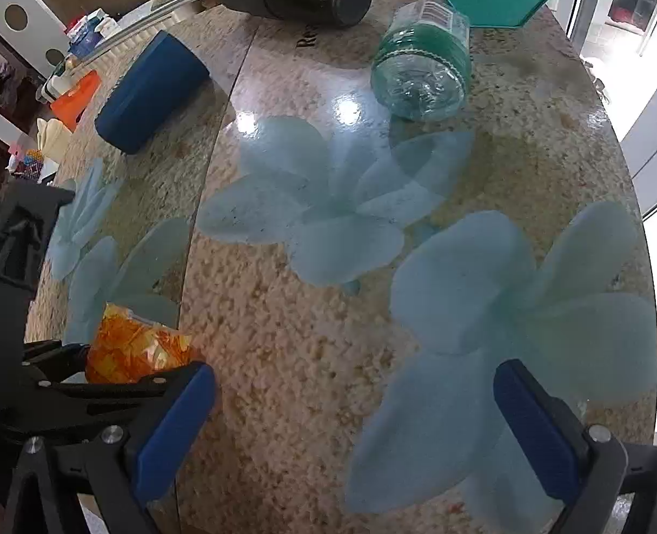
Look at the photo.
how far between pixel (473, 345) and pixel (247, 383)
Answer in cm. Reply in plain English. Approximately 13.5 cm.
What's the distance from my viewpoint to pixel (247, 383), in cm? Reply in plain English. Roughly 19.3 cm from the viewpoint.
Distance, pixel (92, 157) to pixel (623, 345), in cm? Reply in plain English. 54.4 cm
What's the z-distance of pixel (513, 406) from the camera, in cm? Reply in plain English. 9.0 cm from the camera.
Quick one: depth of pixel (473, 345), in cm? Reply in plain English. About 16.5 cm.
